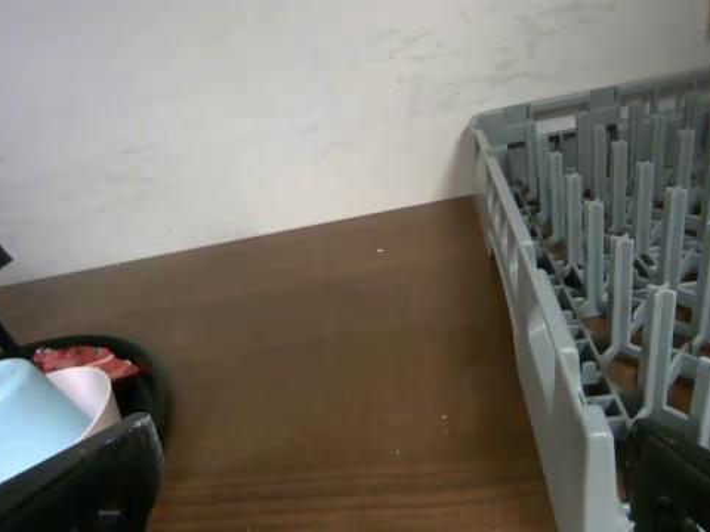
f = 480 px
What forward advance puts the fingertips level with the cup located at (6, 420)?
0.154 m
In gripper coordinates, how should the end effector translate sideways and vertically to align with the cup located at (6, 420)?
left 0.235 m / down 0.139 m
